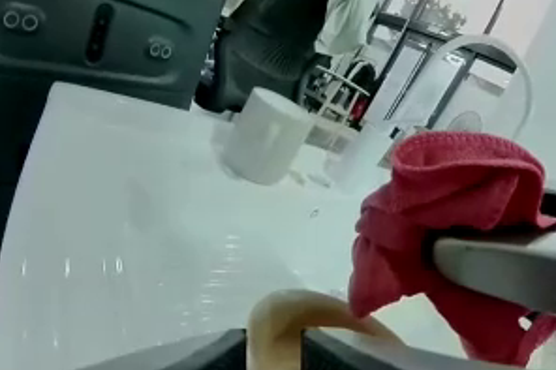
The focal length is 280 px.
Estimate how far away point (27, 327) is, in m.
0.09
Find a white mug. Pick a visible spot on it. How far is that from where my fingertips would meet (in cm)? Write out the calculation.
Where the fingertips would meet: pixel (292, 322), depth ≈ 11.0 cm
White mug: pixel (273, 126), depth ≈ 30.4 cm
Ahead = object depth - fingertip depth = 30.4 - 11.0 = 19.4 cm
Right of the fingertips ≈ -0.7 cm
Down from the fingertips ≈ -12.5 cm
Total distance = √(ahead² + right² + down²) = √(19.4² + (-0.7)² + (-12.5)²) = 23.1 cm
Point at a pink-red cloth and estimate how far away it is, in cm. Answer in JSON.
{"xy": [451, 181], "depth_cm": 9.6}
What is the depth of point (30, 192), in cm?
14.3
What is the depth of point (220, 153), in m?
0.35
